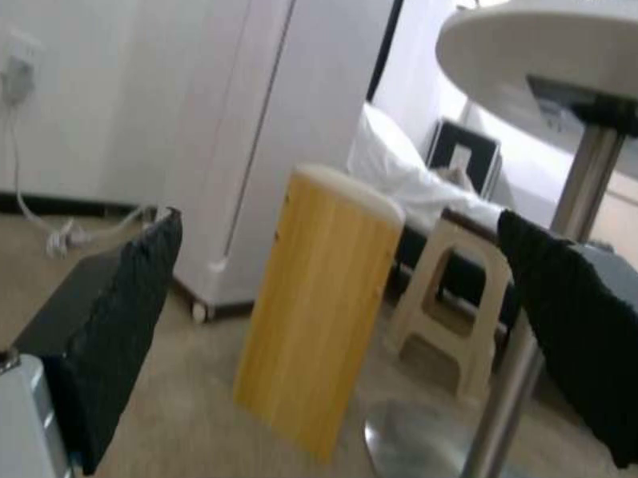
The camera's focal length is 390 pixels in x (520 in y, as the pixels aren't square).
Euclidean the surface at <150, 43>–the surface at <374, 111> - 1364 millimetres.
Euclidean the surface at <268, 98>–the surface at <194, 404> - 545 millimetres.
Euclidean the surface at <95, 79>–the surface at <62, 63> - 100 millimetres.
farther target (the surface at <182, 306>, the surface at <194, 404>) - The surface at <182, 306>.
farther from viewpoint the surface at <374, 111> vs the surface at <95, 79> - The surface at <374, 111>.
